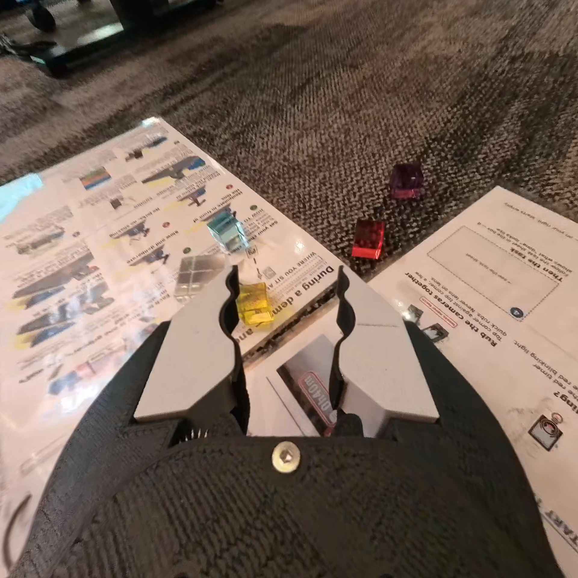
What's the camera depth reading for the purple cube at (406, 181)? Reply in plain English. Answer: Measured from the camera, the purple cube at (406, 181) is 0.246 metres away.
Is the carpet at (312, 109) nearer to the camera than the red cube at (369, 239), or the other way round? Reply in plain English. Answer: Between the red cube at (369, 239) and the carpet at (312, 109), the one more in the foreground is the red cube.
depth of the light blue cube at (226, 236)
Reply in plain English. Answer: The camera is separated from the light blue cube at (226, 236) by 0.236 metres.
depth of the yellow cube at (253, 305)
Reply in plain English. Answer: The estimated depth of the yellow cube at (253, 305) from the camera is 0.190 metres.
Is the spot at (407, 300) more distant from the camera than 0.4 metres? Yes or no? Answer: No.
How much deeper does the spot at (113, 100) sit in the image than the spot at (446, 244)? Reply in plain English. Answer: Seen from the camera, the spot at (113, 100) lies further off than the spot at (446, 244) by about 0.248 metres.
